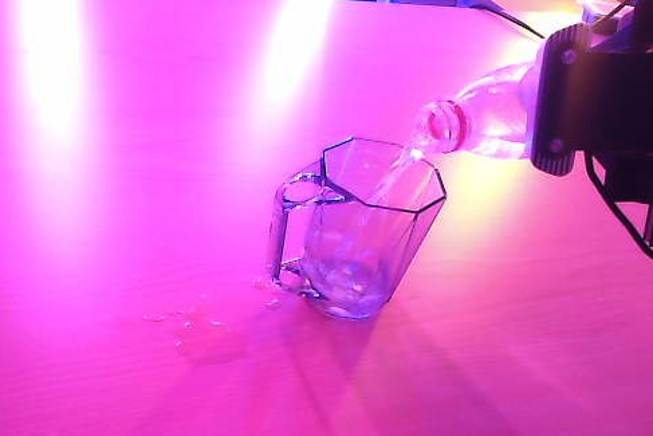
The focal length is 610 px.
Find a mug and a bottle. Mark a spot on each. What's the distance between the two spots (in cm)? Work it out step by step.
Mug: pixel (354, 216), depth ≈ 35.6 cm
Bottle: pixel (484, 120), depth ≈ 36.9 cm
Offset across the image ≈ 10.0 cm
Depth offset = 36.9 - 35.6 = 1.3 cm
Total distance = sqrt(offset across the image^2 + depth offset^2) = sqrt(10.0^2 + 1.3^2) = 10.1 cm
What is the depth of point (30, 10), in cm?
71.6
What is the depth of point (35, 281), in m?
0.398
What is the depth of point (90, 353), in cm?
36.2
